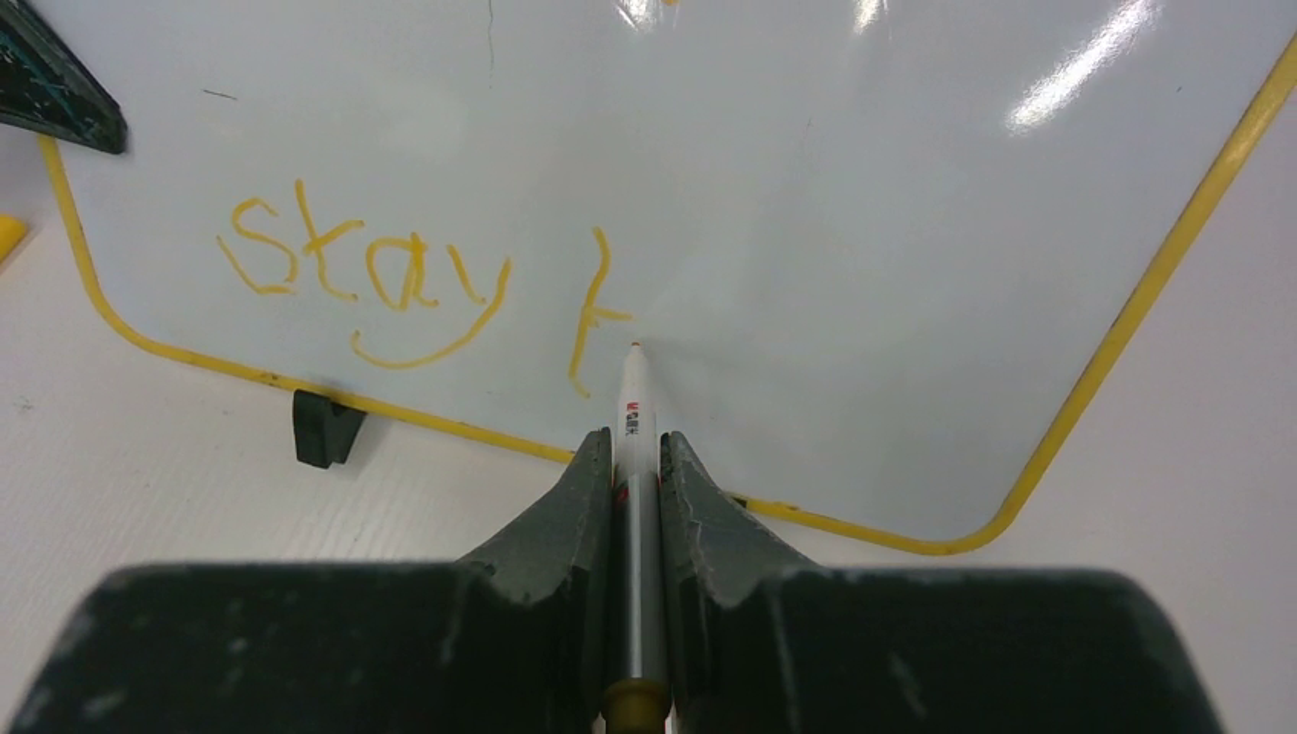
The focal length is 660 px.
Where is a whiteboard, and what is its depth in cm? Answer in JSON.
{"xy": [845, 194], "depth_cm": 18.9}
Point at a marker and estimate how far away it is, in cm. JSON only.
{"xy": [637, 695], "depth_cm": 8.0}
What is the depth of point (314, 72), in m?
0.200
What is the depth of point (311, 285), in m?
0.238
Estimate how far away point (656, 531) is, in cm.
11.1
